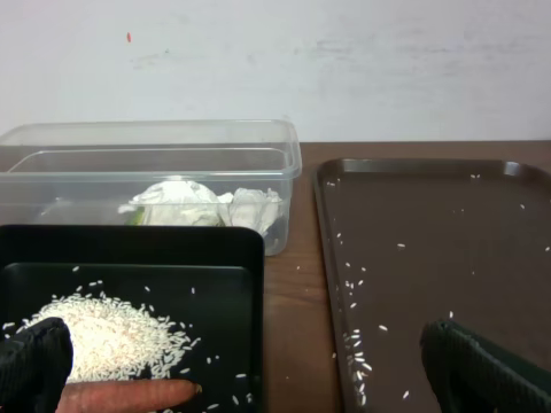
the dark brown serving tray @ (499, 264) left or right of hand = right
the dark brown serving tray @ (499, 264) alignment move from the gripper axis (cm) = right: 23.9, then down: 13.0
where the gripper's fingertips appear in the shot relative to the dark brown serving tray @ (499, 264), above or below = below
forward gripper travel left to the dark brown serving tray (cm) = 21.9
